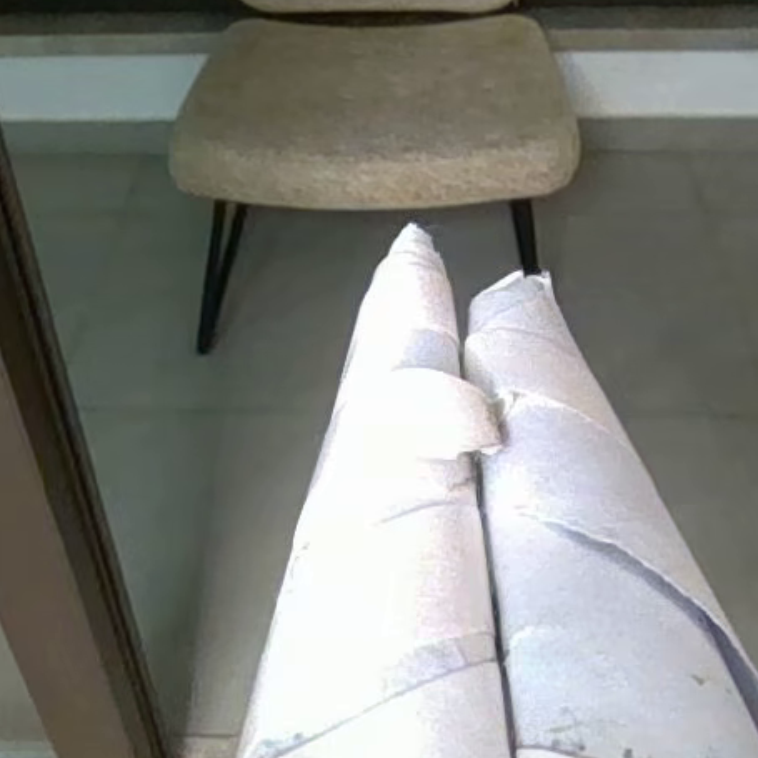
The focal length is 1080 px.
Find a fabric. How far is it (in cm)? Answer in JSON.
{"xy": [337, 115], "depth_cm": 168.6}
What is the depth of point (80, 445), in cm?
89.0
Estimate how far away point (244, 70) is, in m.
1.80
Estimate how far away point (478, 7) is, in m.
1.95
